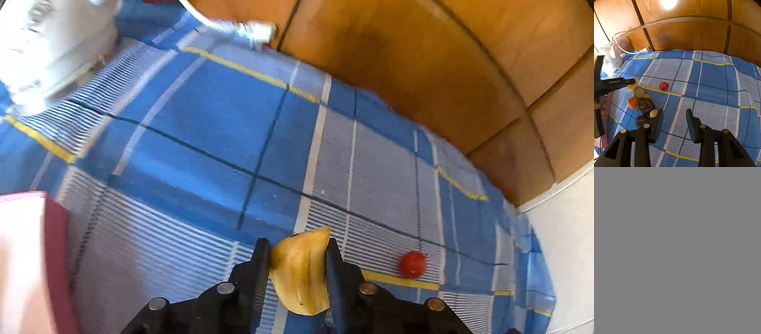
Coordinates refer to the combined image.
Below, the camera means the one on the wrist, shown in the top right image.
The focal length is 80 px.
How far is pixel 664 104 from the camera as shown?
0.213m

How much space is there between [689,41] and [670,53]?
0.109 metres

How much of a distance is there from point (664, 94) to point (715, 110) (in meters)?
0.153

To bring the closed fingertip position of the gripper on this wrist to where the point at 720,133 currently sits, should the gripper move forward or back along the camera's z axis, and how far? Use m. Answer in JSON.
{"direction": "back", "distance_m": 0.063}

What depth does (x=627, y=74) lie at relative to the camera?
12.55 inches

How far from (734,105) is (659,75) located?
265mm

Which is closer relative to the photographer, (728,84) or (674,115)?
(674,115)

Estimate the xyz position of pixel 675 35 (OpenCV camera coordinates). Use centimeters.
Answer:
(-0.5, -22.4, 31.7)

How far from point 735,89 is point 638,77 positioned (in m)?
0.353

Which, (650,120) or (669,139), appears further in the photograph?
(669,139)

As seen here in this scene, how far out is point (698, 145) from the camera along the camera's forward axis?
0.447ft

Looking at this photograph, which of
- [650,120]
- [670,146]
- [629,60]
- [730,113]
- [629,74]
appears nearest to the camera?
[650,120]

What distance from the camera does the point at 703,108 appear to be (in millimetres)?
190

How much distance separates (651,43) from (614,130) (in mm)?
455

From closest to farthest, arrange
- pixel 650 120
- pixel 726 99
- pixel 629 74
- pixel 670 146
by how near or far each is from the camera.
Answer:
pixel 650 120
pixel 670 146
pixel 726 99
pixel 629 74

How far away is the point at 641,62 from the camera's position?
35.8 centimetres

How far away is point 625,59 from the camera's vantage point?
0.431 meters

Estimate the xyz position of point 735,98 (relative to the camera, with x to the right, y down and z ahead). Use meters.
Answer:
(0.172, 0.039, 0.183)

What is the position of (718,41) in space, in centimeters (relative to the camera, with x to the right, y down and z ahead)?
(17.9, -18.8, 27.8)

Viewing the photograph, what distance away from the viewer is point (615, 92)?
269mm

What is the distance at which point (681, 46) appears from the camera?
36.4cm

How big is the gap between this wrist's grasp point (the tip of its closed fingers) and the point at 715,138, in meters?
0.080

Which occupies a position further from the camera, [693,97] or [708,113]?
[693,97]

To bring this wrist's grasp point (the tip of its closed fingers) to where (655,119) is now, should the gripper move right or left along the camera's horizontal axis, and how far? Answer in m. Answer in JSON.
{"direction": "left", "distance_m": 0.022}

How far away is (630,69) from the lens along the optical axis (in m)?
0.338

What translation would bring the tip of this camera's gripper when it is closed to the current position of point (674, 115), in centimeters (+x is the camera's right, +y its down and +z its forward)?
(-0.3, 3.6, 6.5)

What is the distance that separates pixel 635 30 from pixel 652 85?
342 mm
